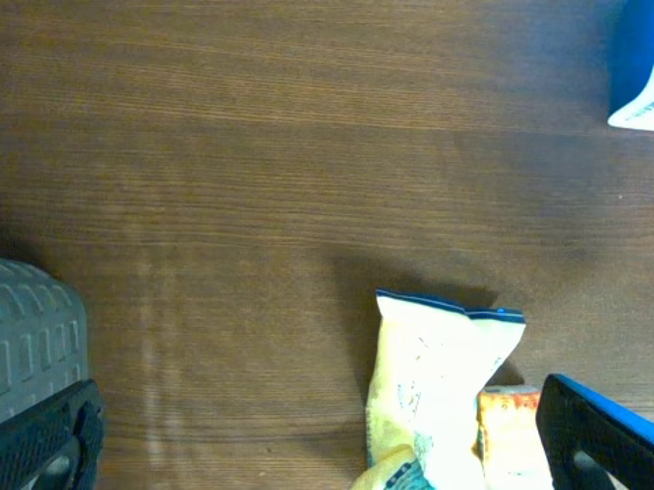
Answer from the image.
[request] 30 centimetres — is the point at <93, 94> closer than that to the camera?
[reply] No
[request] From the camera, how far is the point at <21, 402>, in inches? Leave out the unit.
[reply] 9.1
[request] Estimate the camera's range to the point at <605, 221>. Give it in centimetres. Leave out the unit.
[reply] 39.8
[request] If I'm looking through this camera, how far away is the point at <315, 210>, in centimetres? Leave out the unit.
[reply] 37.7
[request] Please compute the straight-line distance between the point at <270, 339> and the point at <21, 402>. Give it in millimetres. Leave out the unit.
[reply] 180
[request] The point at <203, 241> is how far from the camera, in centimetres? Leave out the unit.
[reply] 36.8
